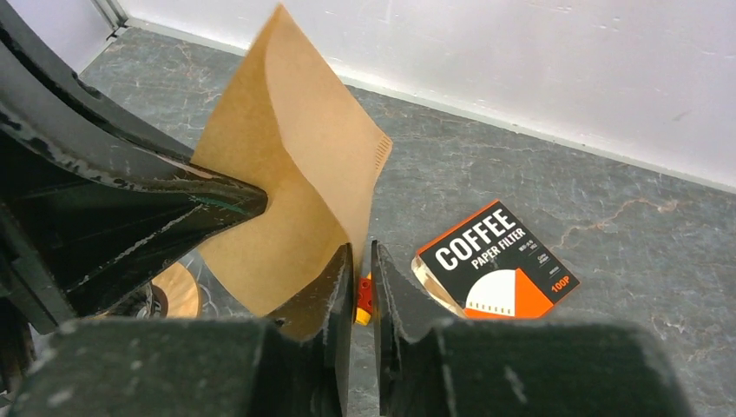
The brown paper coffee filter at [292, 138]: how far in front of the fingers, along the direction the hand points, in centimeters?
~1.9 centimeters
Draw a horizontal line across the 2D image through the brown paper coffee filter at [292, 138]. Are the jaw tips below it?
yes
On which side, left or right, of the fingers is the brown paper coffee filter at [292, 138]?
left
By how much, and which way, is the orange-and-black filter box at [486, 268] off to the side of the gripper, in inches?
right: 5.4 inches
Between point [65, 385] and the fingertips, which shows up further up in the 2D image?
the fingertips
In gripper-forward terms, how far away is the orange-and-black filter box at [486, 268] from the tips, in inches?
~5.3 inches
